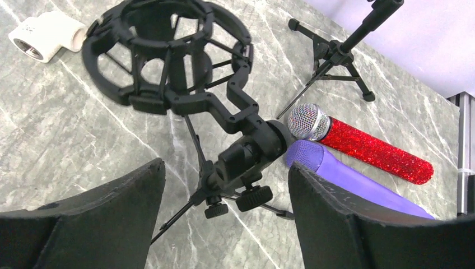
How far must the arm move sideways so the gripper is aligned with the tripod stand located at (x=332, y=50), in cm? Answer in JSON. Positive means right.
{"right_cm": 13.6}

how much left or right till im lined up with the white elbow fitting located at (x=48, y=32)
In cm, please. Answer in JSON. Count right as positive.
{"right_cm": -19.8}

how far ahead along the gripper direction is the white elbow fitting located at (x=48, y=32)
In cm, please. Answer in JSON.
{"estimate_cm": 16.6}

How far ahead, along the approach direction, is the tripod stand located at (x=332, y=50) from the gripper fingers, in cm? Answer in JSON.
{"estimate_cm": 22.2}

